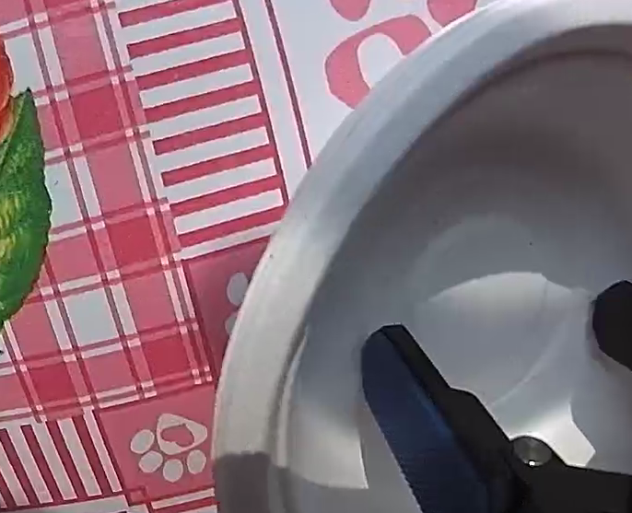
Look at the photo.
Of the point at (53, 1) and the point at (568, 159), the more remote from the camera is the point at (568, 159).
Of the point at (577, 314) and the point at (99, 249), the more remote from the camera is the point at (577, 314).
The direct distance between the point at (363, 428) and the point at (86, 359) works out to six centimetres.
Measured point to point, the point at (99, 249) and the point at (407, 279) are six centimetres apart.
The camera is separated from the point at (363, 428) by twelve centimetres.
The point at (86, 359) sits eleven centimetres from the camera.
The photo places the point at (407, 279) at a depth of twelve centimetres.
